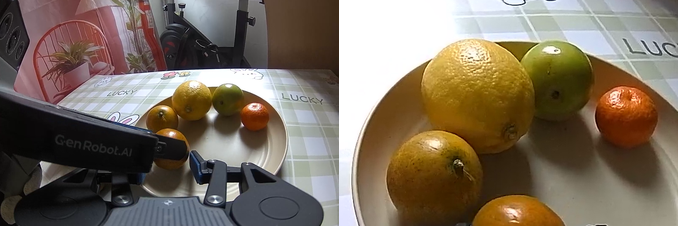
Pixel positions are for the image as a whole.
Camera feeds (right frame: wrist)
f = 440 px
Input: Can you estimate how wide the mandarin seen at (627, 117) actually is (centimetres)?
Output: 3.8 cm
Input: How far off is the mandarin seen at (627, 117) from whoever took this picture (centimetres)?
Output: 24.4 cm
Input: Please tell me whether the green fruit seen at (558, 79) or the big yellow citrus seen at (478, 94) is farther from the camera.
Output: the green fruit
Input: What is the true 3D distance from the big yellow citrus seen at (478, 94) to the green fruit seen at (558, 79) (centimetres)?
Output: 5.7 cm
